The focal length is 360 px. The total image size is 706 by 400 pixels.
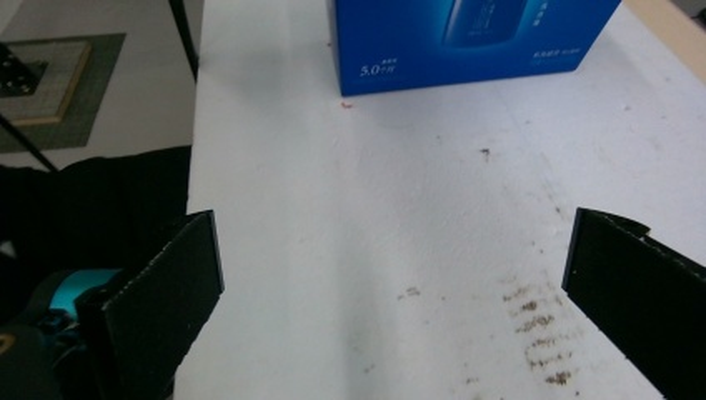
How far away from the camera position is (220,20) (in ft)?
1.407

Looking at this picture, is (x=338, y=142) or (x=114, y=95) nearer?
(x=338, y=142)

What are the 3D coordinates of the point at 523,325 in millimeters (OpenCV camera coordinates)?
(115, 85, 242)

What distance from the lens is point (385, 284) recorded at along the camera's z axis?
259 millimetres

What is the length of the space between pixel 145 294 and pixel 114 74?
172.4cm

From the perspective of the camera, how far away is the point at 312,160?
318 mm

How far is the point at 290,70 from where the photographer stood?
1.244 feet

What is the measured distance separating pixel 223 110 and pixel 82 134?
1245 mm

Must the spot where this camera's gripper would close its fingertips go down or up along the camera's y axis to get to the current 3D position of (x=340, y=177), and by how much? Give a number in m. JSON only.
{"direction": "up", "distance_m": 0.025}

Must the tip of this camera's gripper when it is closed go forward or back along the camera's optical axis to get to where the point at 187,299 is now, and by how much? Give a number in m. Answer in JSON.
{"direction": "back", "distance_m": 0.033}

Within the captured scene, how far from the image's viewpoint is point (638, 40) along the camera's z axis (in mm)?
393

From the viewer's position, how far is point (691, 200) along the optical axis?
0.951 feet

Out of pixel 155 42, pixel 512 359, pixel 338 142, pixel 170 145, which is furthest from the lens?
pixel 155 42

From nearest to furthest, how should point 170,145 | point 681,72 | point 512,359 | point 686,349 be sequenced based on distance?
point 686,349 < point 512,359 < point 681,72 < point 170,145

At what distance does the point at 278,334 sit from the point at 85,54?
175.6 centimetres

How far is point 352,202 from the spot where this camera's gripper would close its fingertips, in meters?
0.183

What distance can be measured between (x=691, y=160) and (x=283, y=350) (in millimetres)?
370

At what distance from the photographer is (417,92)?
1.177ft

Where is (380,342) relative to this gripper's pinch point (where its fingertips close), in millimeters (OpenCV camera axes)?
(10, 88, 126)

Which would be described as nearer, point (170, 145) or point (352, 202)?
point (352, 202)

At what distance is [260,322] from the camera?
247 millimetres

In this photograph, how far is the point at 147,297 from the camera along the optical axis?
2.59 inches

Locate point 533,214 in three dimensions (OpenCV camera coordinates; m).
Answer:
(0.144, 0.012, 0.286)

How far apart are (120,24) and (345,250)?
1.875 metres

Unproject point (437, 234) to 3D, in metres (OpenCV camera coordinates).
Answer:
(0.065, 0.027, 0.279)

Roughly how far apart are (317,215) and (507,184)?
0.159 meters

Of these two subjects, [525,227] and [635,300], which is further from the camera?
[525,227]
